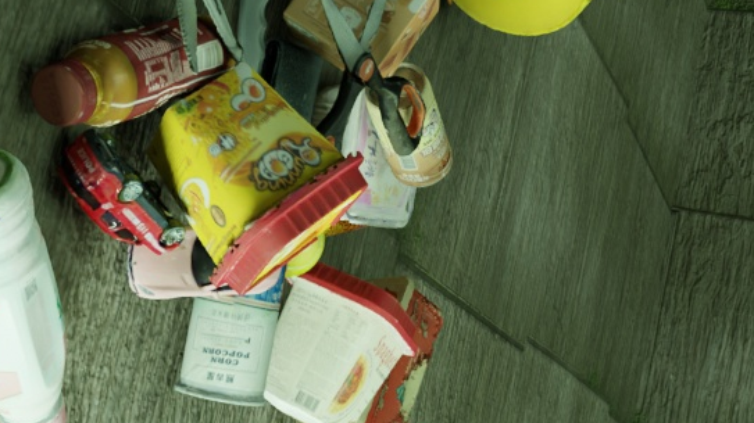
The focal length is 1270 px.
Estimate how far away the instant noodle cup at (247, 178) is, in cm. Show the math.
Opposite edges: (158, 128), (317, 261)
Actual size ≈ 14.4 cm
Size in pixels = √((317 − 158)² + (261 − 128)²) = 207 px
Depth = focal length × actual size ÷ size in pixels = 1270 × 14.4 ÷ 207 = 88.3 cm
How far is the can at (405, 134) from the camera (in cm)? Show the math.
Opposite edges: (397, 68), (439, 182)
Actual size ≈ 10.8 cm
Size in pixels = √((439 − 397)² + (182 − 68)²) = 121 px
Depth = focal length × actual size ÷ size in pixels = 1270 × 10.8 ÷ 121 = 113.4 cm
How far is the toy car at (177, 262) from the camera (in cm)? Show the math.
Opposite edges: (126, 275), (280, 273)
Actual size ≈ 11.2 cm
Size in pixels = √((280 − 126)² + (275 − 273)²) = 154 px
Depth = focal length × actual size ÷ size in pixels = 1270 × 11.2 ÷ 154 = 92.4 cm
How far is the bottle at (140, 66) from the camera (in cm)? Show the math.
Opposite edges: (31, 102), (221, 47)
Actual size ≈ 13.1 cm
Size in pixels = √((221 − 31)² + (102 − 47)²) = 198 px
Depth = focal length × actual size ÷ size in pixels = 1270 × 13.1 ÷ 198 = 84.0 cm
